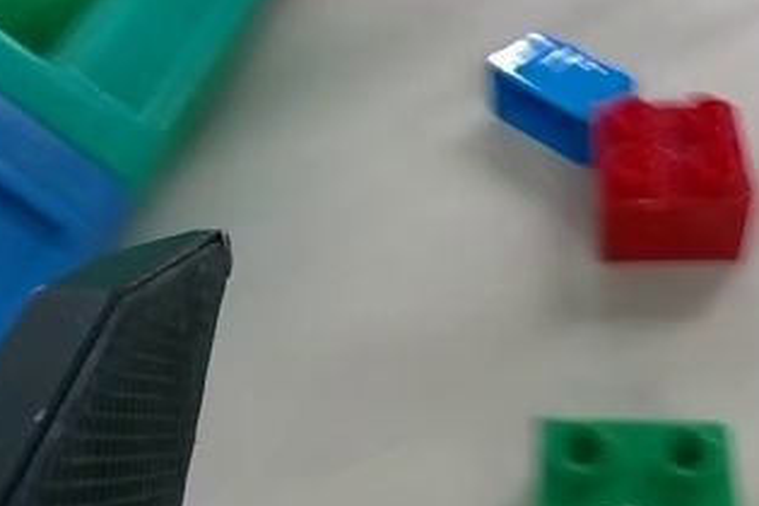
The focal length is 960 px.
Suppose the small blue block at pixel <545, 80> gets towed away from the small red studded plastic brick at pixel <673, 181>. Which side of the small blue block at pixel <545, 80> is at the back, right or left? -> Right
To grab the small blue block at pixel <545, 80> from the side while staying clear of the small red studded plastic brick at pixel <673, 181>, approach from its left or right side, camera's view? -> Left
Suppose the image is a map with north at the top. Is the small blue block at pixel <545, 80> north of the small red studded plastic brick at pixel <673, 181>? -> Yes
